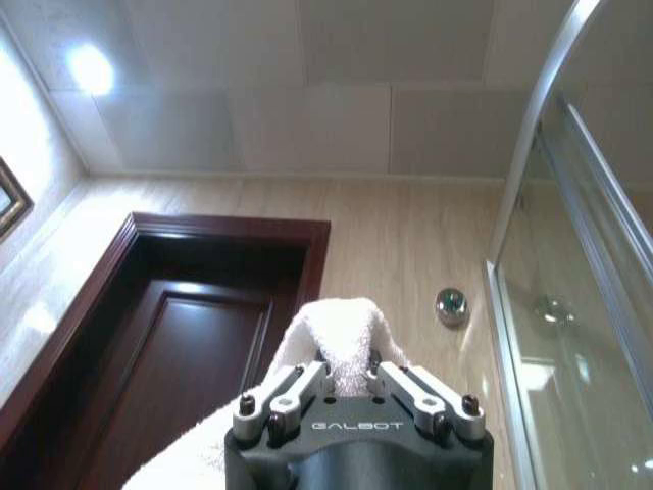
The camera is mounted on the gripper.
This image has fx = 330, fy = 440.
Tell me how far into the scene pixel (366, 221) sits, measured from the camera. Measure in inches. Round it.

About 47 inches.

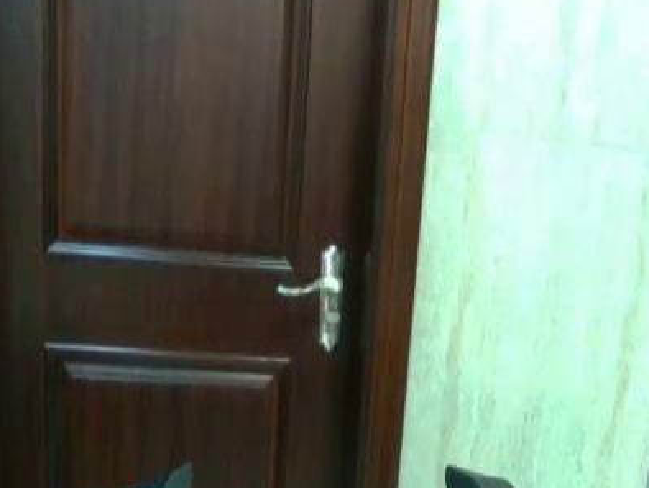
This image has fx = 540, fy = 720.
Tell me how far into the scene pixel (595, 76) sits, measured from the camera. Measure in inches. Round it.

About 37 inches.

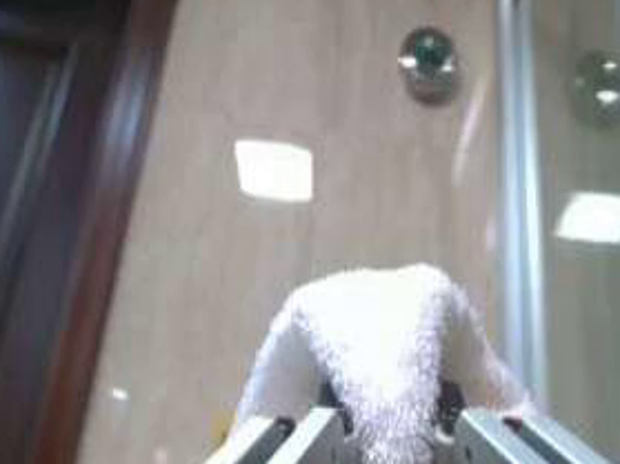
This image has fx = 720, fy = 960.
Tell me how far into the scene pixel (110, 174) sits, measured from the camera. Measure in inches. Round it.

About 39 inches.

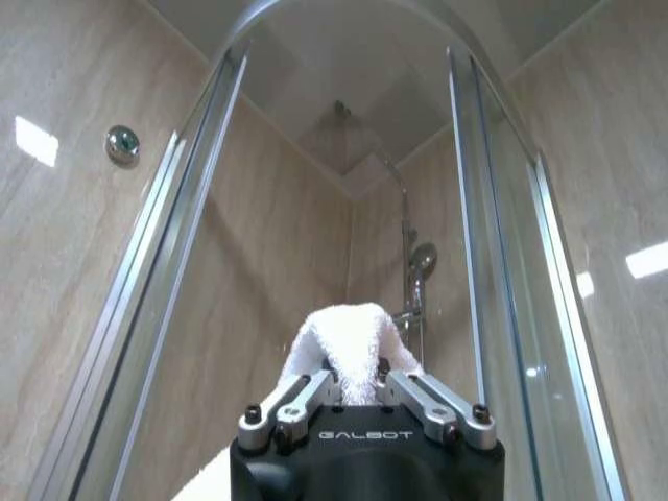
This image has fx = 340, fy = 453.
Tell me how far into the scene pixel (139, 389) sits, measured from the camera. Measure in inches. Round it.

About 21 inches.

